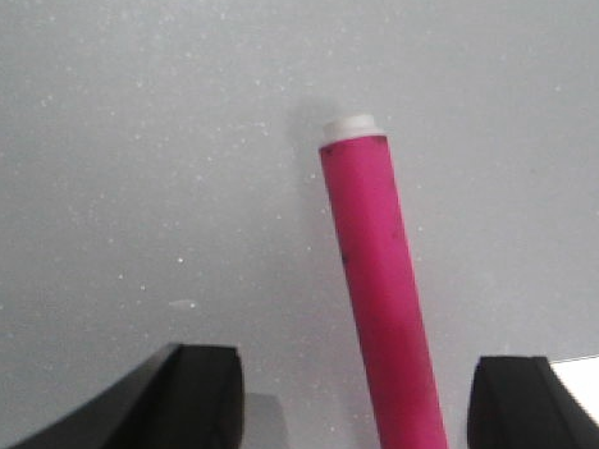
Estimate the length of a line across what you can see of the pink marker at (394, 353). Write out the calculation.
Real span ≈ 1.4 cm
Endpoints: (363, 360), (426, 347)
Apparent span = sqrt((426 - 363)^2 + (360 - 347)^2) = 64 px
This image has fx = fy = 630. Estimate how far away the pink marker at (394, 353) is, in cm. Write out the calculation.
Depth = focal length * real span / apparent span = 630 * 1.4 / 64 = 13.8 cm
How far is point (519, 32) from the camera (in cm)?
15.1
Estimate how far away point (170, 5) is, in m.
0.143
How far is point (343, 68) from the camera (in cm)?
14.7
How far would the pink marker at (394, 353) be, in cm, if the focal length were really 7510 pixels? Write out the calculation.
Depth = focal length * real span / apparent span = 7510 * 1.4 / 64 = 164.3 cm
